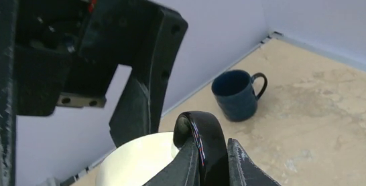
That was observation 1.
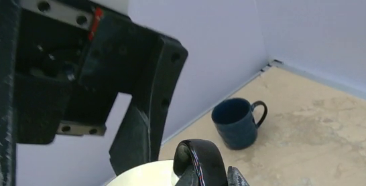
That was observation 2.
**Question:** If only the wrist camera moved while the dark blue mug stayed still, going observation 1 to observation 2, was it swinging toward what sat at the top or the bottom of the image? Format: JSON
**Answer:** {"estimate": "the top"}

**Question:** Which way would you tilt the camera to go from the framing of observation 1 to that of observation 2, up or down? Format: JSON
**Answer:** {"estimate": "up"}

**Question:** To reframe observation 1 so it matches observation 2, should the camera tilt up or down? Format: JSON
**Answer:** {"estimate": "up"}

